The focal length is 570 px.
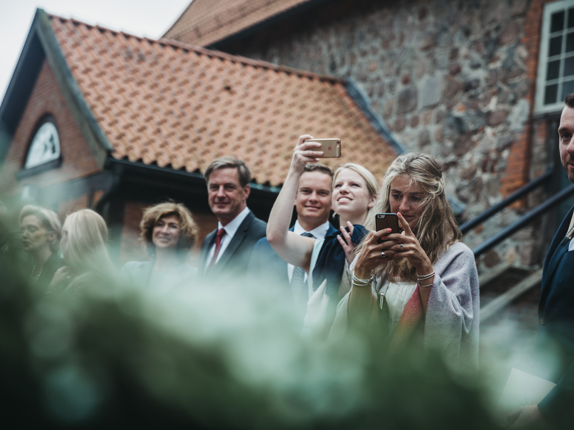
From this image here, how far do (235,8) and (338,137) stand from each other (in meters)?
6.21

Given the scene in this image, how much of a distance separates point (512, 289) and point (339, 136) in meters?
4.15

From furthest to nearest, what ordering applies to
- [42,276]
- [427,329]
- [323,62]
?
[323,62], [427,329], [42,276]

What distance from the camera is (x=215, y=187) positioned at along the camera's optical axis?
4496 mm

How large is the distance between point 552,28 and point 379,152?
3.23m

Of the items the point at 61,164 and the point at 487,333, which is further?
the point at 61,164

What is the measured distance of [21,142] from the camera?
1071 cm

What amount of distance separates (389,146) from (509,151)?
7.76 feet

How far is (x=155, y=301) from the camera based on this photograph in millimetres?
663

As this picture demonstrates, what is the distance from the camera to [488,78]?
8420mm

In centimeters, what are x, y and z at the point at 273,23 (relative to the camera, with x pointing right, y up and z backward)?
(-28, 408, -1201)

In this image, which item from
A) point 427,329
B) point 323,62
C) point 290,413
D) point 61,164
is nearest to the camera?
point 290,413

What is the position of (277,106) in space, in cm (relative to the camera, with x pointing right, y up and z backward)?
(-17, 192, -996)

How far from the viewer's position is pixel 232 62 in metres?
10.6

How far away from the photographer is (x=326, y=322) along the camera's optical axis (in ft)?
6.61

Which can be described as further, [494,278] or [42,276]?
[494,278]

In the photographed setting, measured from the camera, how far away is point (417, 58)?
956 centimetres

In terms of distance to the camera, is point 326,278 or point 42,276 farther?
point 326,278

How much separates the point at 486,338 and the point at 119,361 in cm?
54

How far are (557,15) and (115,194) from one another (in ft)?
21.3

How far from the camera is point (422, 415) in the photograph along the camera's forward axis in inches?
25.2

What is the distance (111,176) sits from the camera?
7.59 metres

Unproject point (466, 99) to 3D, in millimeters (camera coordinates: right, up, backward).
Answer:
(2785, 1800, -8714)
